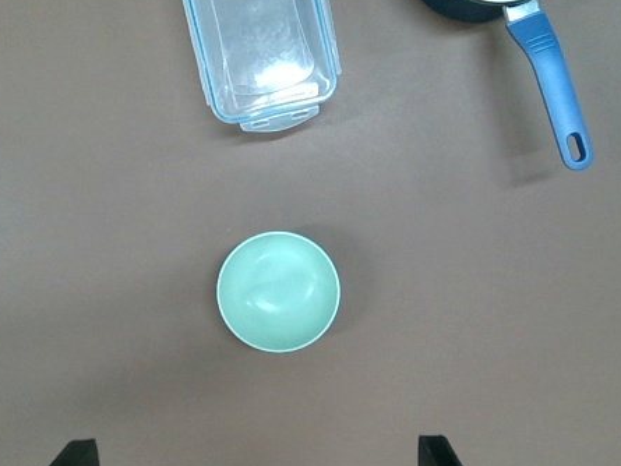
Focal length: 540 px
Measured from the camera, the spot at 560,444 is 66 cm away.
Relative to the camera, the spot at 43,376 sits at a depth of 64 cm.
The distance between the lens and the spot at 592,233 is 64 cm.
